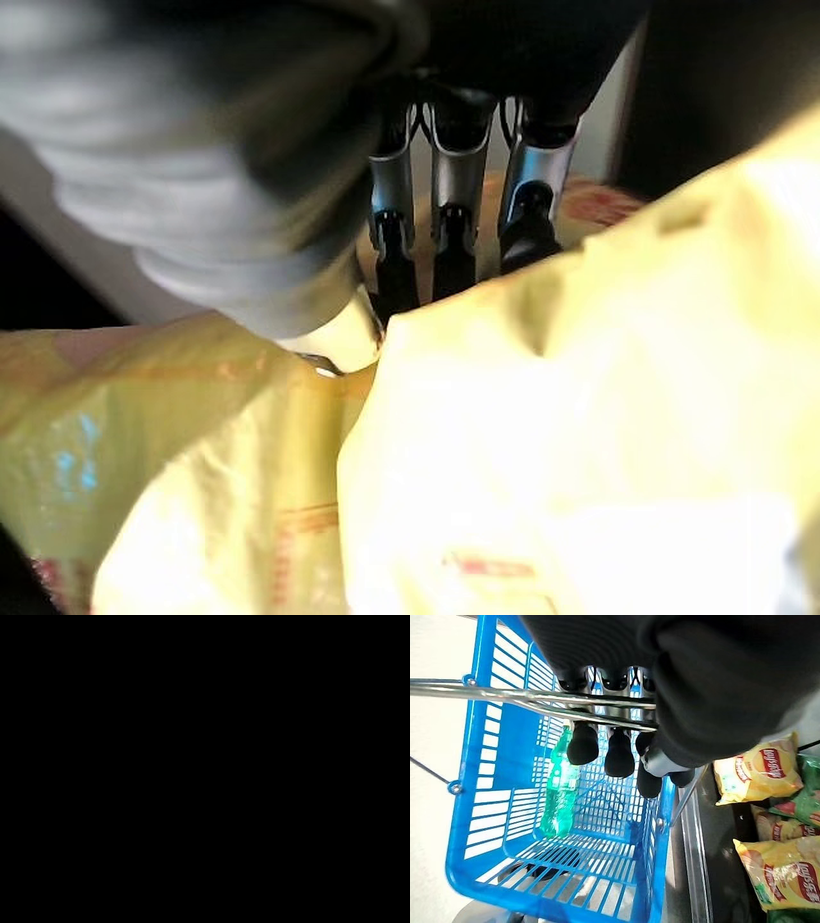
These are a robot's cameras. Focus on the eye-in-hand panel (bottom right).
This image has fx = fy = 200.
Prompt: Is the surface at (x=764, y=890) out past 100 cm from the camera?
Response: No

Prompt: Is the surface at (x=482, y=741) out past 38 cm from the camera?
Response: No

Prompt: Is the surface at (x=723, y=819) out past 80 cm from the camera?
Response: No

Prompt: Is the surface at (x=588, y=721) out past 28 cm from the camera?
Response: No

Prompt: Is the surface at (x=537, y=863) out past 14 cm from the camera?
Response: Yes

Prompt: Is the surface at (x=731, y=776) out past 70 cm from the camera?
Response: No

